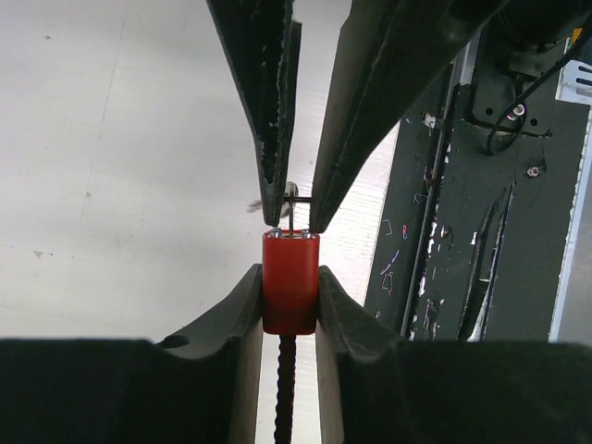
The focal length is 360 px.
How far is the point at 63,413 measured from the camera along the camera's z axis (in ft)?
0.098

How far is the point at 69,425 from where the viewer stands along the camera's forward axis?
29mm

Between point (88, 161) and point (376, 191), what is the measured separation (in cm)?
23.6

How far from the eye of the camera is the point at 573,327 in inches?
12.16

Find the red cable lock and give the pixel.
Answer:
(290,282)

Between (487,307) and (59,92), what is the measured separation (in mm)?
394

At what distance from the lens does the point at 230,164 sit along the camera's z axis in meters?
0.294

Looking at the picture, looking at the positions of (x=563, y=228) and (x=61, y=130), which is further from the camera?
(x=563, y=228)

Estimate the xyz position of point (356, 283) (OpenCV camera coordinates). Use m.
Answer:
(0.049, 0.047, 0.301)

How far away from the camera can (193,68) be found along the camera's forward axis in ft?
0.959

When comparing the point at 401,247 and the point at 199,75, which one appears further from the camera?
the point at 401,247

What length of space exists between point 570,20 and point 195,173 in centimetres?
30.6

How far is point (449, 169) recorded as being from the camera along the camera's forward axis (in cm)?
30.4

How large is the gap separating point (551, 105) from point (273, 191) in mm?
311

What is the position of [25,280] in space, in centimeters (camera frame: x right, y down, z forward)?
(-21.8, 4.3, 28.4)

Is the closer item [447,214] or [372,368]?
[372,368]

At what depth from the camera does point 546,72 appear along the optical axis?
0.973 feet

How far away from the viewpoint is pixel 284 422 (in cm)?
11.1
